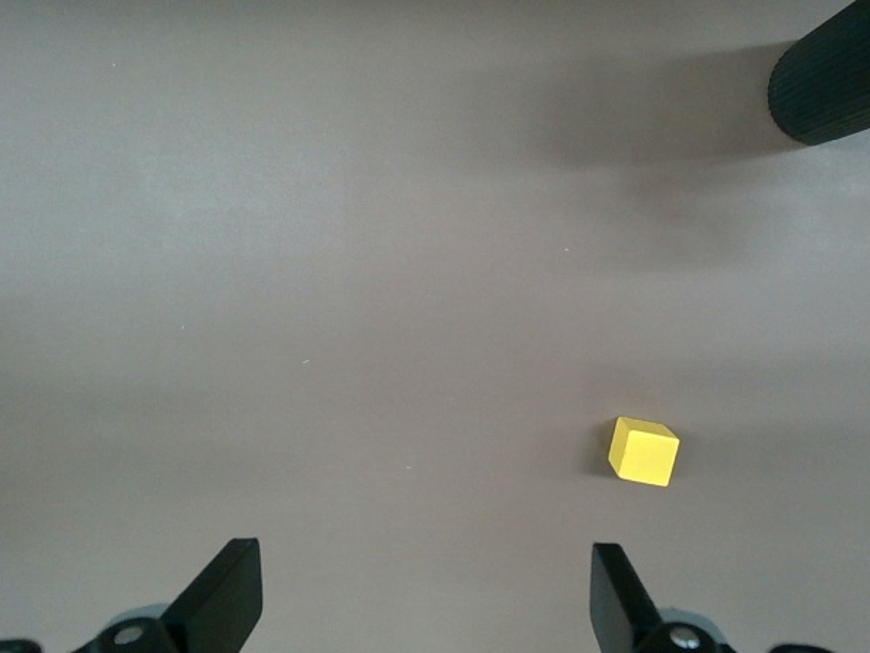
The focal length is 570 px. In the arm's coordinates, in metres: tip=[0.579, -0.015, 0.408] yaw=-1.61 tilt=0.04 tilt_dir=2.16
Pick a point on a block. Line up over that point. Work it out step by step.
Block: at (644, 445)
Where the gripper would land: (468, 354)
Gap right in the picture ~ 0.166 m
Gap up in the picture ~ -0.082 m
Picture right, in the arm's axes = (cos(yaw), sin(yaw)) = (cos(-1.61), sin(-1.61)) = (-0.039, -0.999)
Picture up, in the arm's axes = (-sin(yaw), cos(yaw)) = (0.999, -0.039)
Move = gap right * picture right + gap up * picture up = 0.166 * (-0.039, -0.999) + (-0.082) * (0.999, -0.039) = (-0.088, -0.163) m
New position = tip + move = (0.579, -0.015) + (-0.088, -0.163) = (0.491, -0.178) m
Length of the move = sqrt((-0.088)**2 + (-0.163)**2) = 0.185 m
Lined up already (within 0.02 m)? 0.185 >= 0.02, so no
